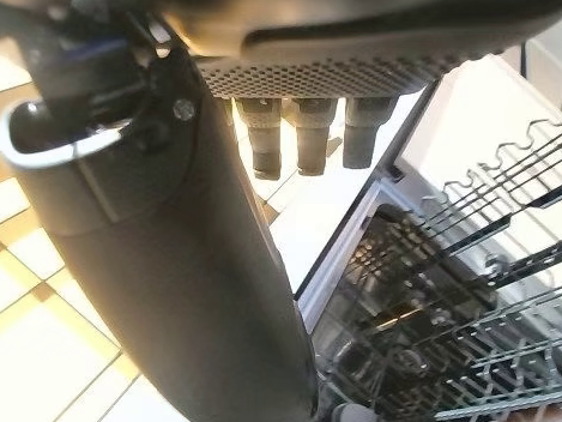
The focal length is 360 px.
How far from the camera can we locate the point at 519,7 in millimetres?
48

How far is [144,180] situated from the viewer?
0.160 ft

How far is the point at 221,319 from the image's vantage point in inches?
2.50

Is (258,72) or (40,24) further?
(258,72)

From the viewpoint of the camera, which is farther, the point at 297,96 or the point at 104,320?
the point at 297,96

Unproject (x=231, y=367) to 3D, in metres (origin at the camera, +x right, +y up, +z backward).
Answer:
(-0.010, -0.031, -0.071)

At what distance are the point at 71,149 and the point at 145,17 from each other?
20 millimetres

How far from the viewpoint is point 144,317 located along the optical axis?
0.059 metres

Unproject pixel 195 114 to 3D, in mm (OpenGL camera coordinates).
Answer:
(-12, 13, -51)

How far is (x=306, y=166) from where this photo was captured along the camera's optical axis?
15.0cm

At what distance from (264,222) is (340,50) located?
3.1 centimetres

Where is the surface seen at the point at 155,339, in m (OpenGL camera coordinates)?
(-0.022, -0.023, -0.062)

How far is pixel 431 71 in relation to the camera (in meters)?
0.067

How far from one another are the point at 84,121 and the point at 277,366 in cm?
5.8

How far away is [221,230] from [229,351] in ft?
0.087

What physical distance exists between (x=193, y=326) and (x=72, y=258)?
0.023 m

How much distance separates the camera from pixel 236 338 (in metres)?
0.067

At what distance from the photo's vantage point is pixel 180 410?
0.244 ft

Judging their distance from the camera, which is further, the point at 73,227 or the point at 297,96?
the point at 297,96

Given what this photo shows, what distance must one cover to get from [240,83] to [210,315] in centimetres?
4.9

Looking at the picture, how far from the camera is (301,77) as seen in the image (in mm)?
75
